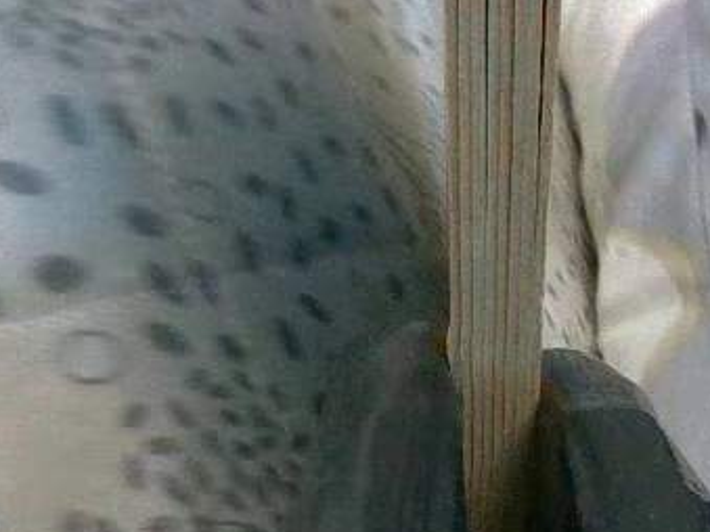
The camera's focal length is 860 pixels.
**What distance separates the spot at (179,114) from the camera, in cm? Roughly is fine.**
16 centimetres

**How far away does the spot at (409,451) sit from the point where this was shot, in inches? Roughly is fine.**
3 inches

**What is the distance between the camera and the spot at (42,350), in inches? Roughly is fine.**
4 inches

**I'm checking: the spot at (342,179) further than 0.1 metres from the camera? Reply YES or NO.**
YES

